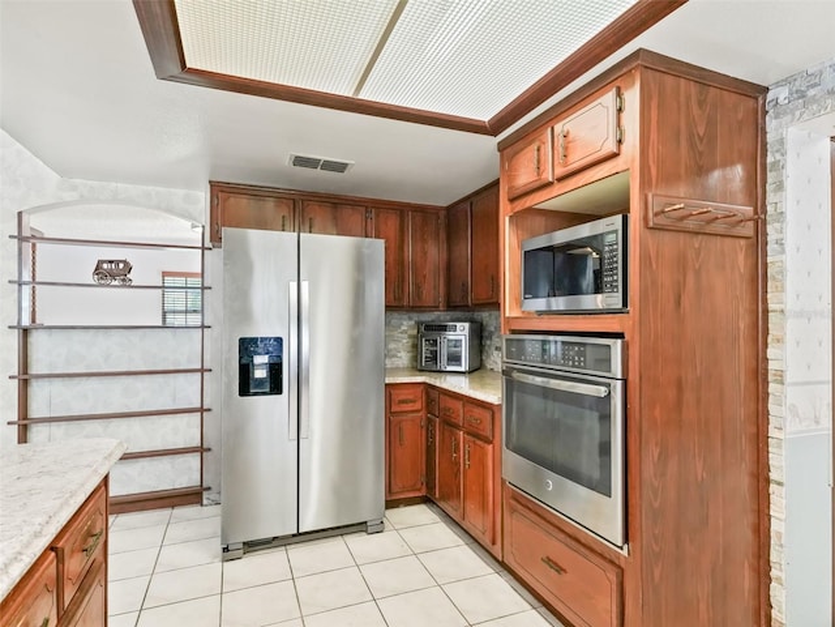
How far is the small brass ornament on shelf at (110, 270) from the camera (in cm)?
324.8
